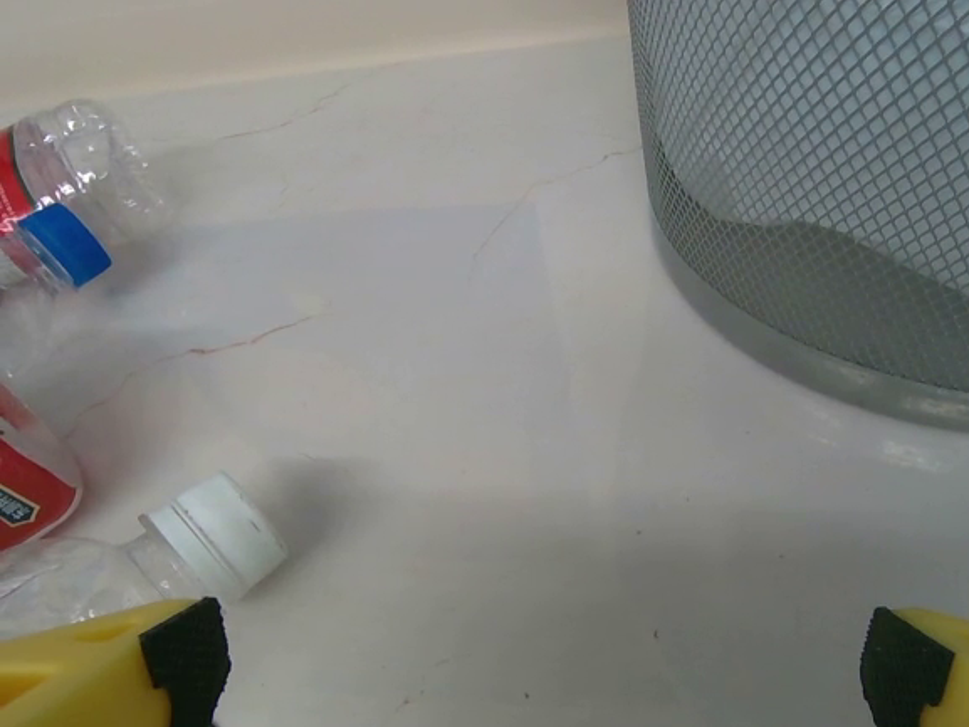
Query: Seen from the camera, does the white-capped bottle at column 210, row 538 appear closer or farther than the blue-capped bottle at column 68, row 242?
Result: Closer.
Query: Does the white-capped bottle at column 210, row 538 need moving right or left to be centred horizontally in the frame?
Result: Right.
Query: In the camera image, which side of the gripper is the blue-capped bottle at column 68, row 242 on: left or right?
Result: Left.
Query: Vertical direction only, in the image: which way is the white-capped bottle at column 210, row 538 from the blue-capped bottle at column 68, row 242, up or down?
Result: Down.
